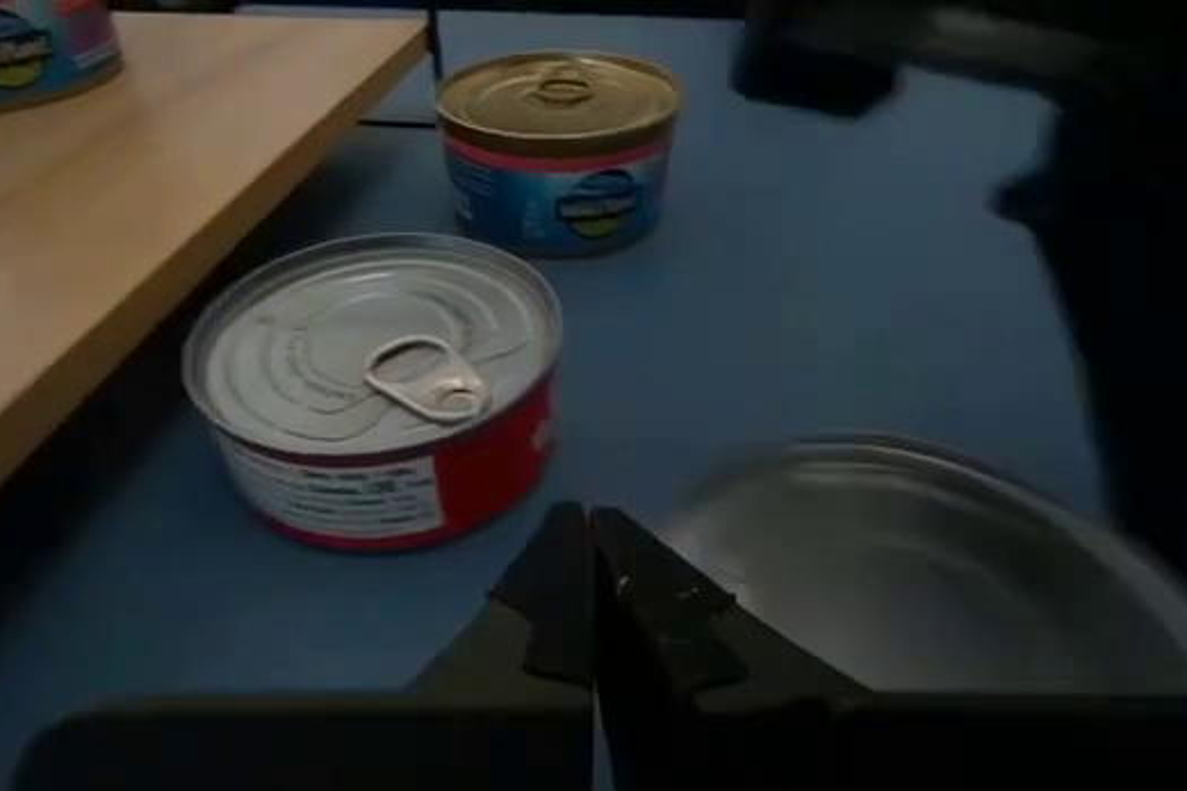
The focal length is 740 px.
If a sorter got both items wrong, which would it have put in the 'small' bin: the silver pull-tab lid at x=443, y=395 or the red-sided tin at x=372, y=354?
The red-sided tin

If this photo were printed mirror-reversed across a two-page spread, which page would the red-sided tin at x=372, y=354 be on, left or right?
Right

